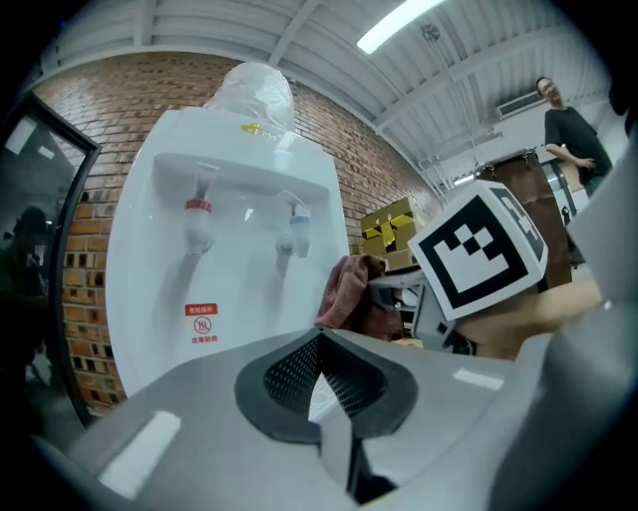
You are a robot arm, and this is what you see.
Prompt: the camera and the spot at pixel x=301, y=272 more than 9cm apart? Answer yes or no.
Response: yes

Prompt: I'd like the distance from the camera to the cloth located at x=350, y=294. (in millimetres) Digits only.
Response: 172

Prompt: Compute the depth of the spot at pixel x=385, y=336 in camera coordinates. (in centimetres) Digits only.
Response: 16.0

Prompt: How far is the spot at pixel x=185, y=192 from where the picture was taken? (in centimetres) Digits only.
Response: 14.0

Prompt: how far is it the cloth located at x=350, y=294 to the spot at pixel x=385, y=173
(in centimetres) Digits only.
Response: 169.1

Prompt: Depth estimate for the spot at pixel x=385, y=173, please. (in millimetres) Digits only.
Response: 1416

